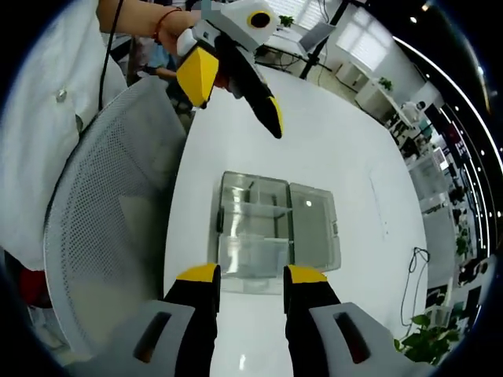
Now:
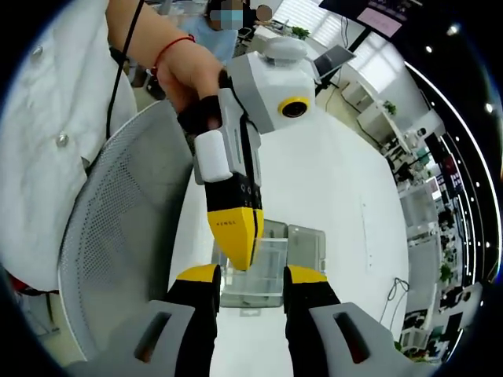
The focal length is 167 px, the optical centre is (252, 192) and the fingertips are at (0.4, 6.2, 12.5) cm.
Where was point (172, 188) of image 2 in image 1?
[165, 163]
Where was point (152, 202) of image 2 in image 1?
[145, 176]
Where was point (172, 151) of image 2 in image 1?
[163, 124]
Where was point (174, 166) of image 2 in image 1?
[165, 140]
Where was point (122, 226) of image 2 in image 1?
[115, 197]
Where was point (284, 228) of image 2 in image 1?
[285, 189]
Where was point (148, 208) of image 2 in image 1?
[142, 182]
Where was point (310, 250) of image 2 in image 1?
[319, 212]
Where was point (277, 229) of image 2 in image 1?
[279, 191]
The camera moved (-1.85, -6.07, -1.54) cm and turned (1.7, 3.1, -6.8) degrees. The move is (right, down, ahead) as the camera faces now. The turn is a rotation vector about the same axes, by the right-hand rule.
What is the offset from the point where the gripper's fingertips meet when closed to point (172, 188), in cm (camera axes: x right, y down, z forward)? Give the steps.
In image 1: (165, 163)
Lens distortion: too large to triangulate
Depth ≈ 29.5 cm
Right of the camera ≈ -15.3 cm
Down from the camera ≈ -0.7 cm
From the fingertips = (right, down, depth) - fingertips = (-15.3, -0.7, 29.5) - (0.4, 6.2, 12.5) = (-15.7, -6.9, 17.0) cm
Would closing now pinch that exact spot? no
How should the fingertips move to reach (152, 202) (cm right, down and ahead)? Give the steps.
In image 1: (145, 176)
Lens distortion: too large to triangulate
Depth ≈ 24.7 cm
Right of the camera ≈ -17.0 cm
Down from the camera ≈ 1.7 cm
From the fingertips = (right, down, depth) - fingertips = (-17.0, 1.7, 24.7) - (0.4, 6.2, 12.5) = (-17.4, -4.5, 12.2) cm
Would closing now pinch that exact spot? no
